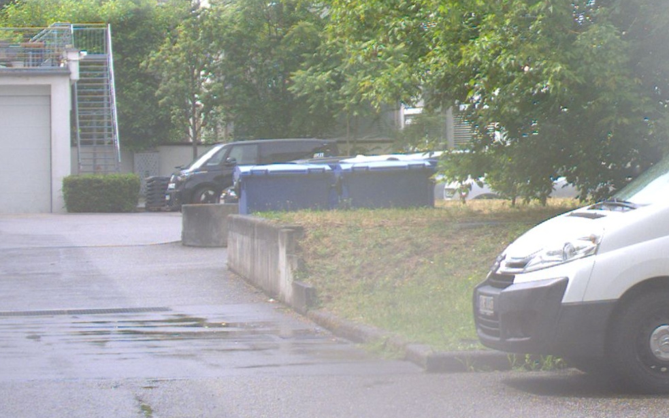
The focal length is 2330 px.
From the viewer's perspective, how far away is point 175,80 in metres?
76.8

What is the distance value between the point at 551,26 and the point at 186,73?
4987 centimetres

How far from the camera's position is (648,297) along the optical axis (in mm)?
14580

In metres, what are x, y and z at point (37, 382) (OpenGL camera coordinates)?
(-1.90, -1.10, -15.08)

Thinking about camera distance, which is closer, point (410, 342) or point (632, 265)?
point (632, 265)

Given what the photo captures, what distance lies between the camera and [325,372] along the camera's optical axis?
1584cm

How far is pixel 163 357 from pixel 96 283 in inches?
381

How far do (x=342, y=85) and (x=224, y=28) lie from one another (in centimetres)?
465

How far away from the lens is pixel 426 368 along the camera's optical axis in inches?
630

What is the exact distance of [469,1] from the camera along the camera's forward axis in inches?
861

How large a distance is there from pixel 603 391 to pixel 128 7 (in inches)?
2476

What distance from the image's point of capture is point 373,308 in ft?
68.4

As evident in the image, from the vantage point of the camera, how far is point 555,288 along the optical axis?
14.4 metres

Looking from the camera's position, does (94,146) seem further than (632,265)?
Yes

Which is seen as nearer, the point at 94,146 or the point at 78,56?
the point at 78,56

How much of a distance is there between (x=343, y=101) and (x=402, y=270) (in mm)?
47691

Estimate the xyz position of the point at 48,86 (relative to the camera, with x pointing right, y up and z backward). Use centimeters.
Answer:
(-803, 341, -6584)

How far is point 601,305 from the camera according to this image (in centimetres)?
1423

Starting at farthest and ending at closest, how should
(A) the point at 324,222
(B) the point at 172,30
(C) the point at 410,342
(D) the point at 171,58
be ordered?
(B) the point at 172,30, (D) the point at 171,58, (A) the point at 324,222, (C) the point at 410,342

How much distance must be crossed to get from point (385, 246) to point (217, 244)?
11044 mm

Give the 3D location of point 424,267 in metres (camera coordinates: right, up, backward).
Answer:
(0.86, -0.56, -22.47)

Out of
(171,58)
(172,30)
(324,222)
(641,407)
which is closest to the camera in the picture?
(641,407)

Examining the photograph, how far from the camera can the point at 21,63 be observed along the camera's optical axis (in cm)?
6506
